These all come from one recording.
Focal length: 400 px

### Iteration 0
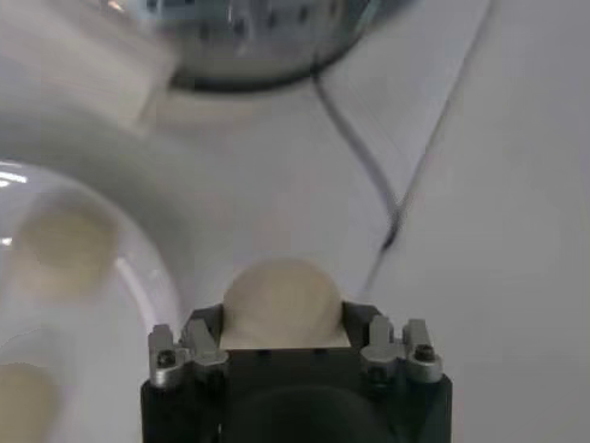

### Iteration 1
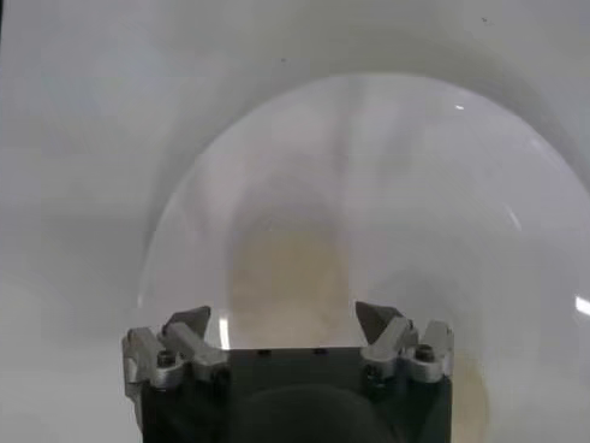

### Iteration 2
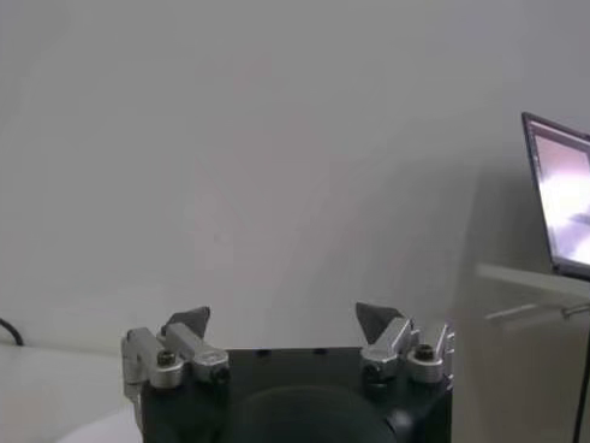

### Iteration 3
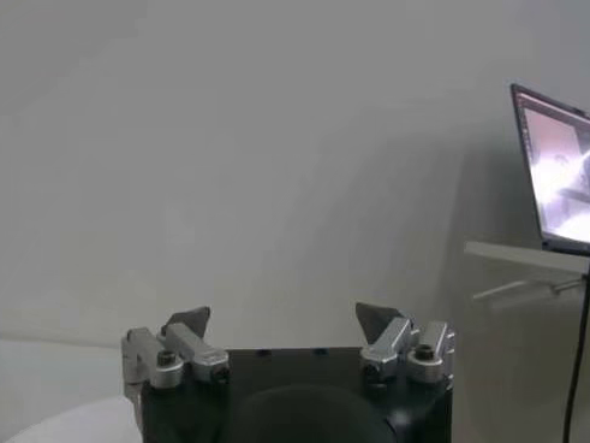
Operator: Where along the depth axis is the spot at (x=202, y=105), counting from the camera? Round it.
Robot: 53 centimeters.
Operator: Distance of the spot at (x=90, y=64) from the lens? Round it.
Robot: 48 centimeters.
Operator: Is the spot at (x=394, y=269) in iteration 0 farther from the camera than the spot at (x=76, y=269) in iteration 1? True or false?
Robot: True.
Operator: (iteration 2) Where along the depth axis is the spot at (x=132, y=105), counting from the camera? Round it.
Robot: 53 centimeters.
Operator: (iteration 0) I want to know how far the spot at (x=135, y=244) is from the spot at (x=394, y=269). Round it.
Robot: 31 centimeters.
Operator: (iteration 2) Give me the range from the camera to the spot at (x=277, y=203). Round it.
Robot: 59 centimeters.
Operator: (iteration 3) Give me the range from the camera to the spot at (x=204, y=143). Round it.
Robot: 53 centimeters.
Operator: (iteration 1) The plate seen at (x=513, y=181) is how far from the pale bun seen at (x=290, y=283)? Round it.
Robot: 17 centimeters.
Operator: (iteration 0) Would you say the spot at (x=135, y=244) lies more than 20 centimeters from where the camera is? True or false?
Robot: True.
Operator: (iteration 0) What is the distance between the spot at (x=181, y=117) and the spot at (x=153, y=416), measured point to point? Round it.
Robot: 33 centimeters.
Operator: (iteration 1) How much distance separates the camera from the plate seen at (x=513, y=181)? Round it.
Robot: 29 centimeters.
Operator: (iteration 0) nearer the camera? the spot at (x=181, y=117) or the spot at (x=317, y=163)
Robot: The spot at (x=181, y=117).
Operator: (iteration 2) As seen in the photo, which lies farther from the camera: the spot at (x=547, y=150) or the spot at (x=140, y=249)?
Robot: The spot at (x=547, y=150).
